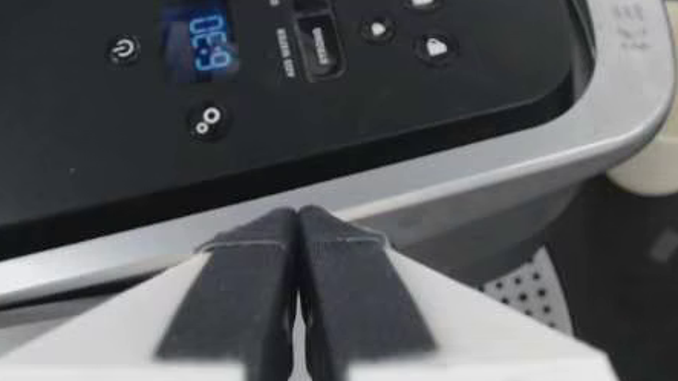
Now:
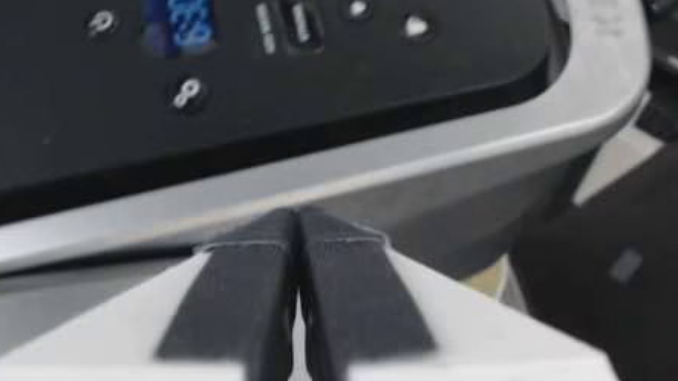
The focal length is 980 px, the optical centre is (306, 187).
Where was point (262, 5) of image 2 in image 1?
[282, 28]
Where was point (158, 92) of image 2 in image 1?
[180, 120]
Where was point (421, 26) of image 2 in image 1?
[442, 47]
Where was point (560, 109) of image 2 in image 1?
[585, 128]
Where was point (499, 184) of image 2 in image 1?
[523, 201]
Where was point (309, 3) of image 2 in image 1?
[329, 25]
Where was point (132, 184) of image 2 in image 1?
[157, 211]
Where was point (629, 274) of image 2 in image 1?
[670, 253]
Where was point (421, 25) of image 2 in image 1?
[442, 45]
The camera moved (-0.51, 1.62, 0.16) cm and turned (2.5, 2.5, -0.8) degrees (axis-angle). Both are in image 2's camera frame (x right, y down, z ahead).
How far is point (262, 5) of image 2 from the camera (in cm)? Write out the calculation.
Match in image 1: (282, 28)
Lens distortion: small
With the camera's turn undone = (282, 28) rotated by (-2.5, -2.5, 0.8) degrees = (241, 71)
Parallax in y = 71 - 5 = 66 px
Pixels from centre = 71 - 187 = -116 px
Depth = (focal length * move down - pixels from centre * move ahead) / parallax = (980 * 1.62 - (-116) * 0.16) / 66 = (1587.6 - (-18.56)) / 66 = 1606.16 / 66 = 24.3 cm
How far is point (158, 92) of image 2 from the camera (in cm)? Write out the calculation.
Match in image 1: (180, 120)
Lens distortion: small
With the camera's turn undone = (180, 120) rotated by (-2.5, -2.5, 0.8) degrees = (137, 161)
Parallax in y = 161 - 92 = 69 px
Pixels from centre = 161 - 187 = -26 px
Depth = (focal length * move down - pixels from centre * move ahead) / parallax = (980 * 1.62 - (-26) * 0.16) / 69 = (1587.6 - (-4.16)) / 69 = 1591.76 / 69 = 23.1 cm
